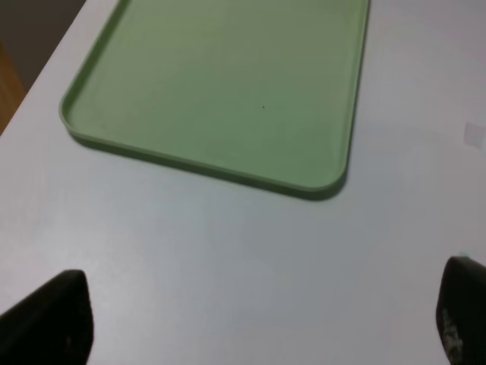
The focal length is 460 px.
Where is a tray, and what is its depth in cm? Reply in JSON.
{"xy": [220, 91], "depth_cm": 45.3}
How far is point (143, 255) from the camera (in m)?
0.361
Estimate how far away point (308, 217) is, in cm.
39.0
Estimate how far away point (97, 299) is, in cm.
34.1
